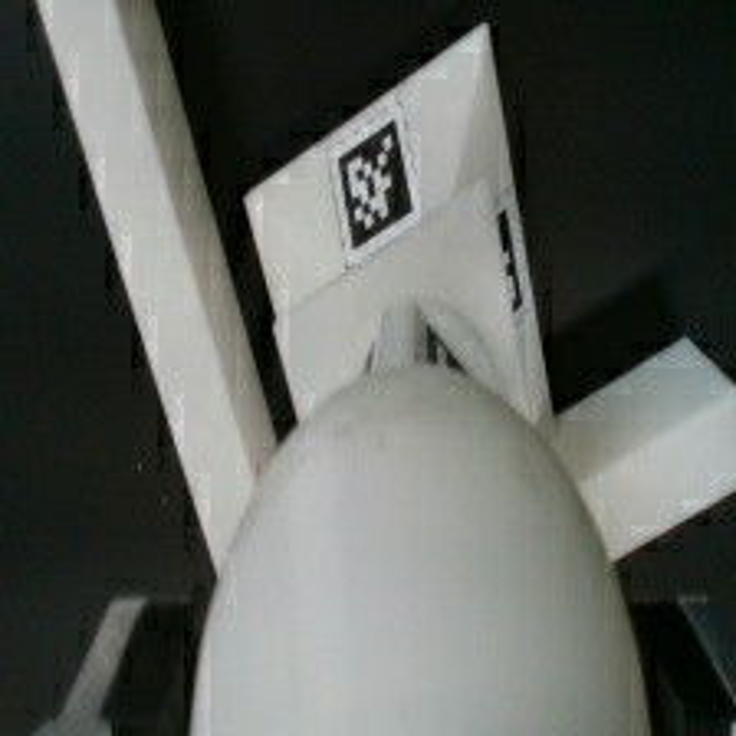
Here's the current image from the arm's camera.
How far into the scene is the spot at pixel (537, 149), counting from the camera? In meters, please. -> About 0.181 m.
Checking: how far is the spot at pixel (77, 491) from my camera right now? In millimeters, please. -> It's roughly 206 mm from the lens.
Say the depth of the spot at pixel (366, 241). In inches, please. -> Depth: 6.4 in.
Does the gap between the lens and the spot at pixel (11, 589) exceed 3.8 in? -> yes
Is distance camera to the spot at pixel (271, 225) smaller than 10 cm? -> no
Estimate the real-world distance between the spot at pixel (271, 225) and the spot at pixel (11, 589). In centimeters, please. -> Best guess: 14.5 cm.
